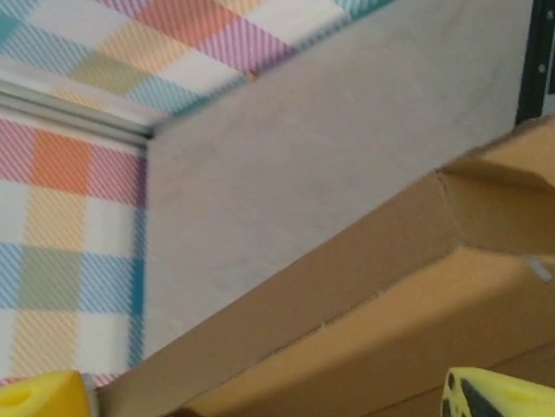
**Which of these is closer to the viewer: the point at (x=306, y=86) or the point at (x=468, y=214)? Reply in plain English.**
The point at (x=468, y=214), by the look of it.

**Which of these is closer to the viewer: the point at (x=390, y=388) or the point at (x=226, y=185)? Reply in plain English.**
The point at (x=390, y=388), by the look of it.

**Which of these is closer to the viewer: the point at (x=414, y=165) or the point at (x=408, y=201)? Reply in plain English.**
The point at (x=408, y=201), by the look of it.

